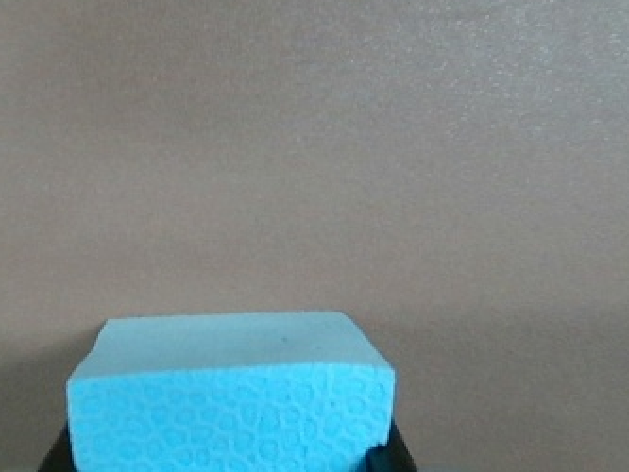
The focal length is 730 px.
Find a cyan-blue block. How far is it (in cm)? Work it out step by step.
Pixel: (223, 431)
Edges: (74, 458), (363, 458)
Apparent size = 363 - 74 = 289 px
Actual size ≈ 5.0 cm
Distance = focal length · actual size / apparent size = 730 · 5.0 / 289 = 12.6 cm
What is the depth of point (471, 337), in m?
0.19
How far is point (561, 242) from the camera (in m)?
0.20
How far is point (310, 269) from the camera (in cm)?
19.0
